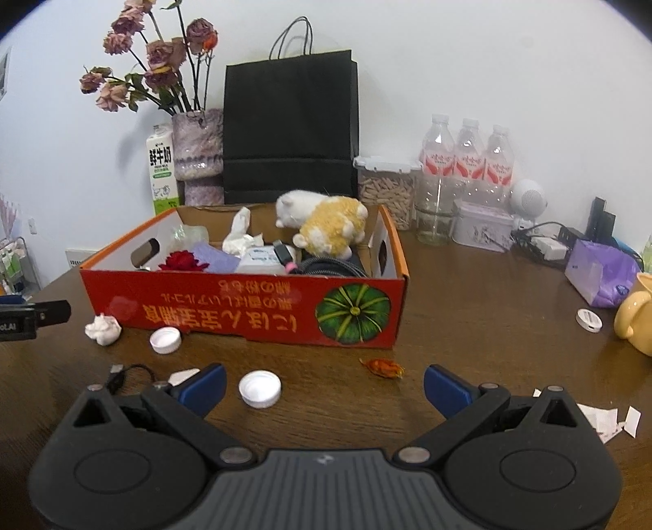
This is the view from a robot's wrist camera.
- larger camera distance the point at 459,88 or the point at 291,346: the point at 459,88
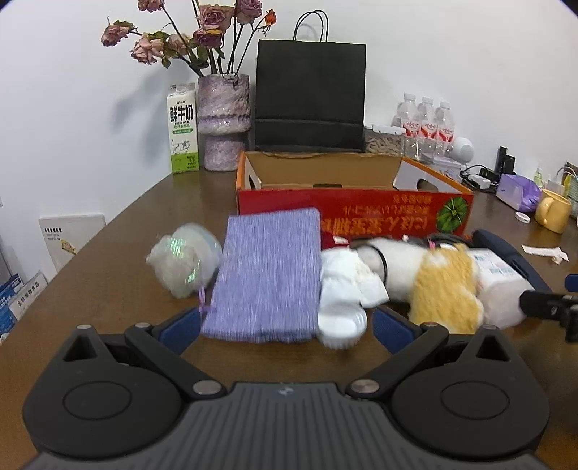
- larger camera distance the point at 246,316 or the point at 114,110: the point at 114,110
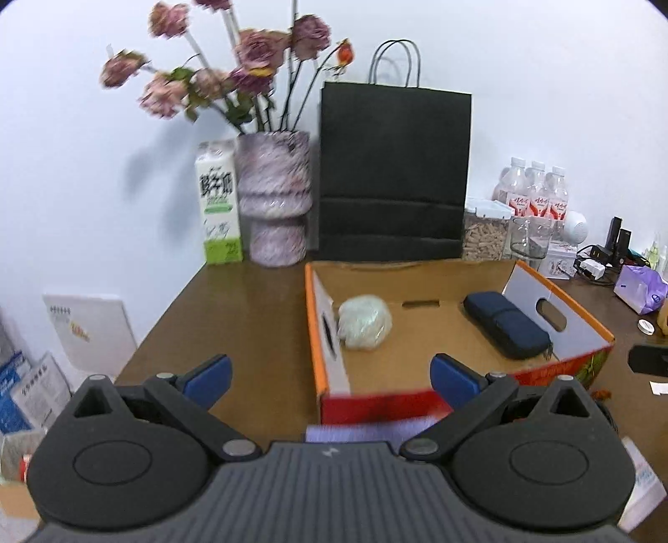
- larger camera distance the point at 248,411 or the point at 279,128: the point at 279,128
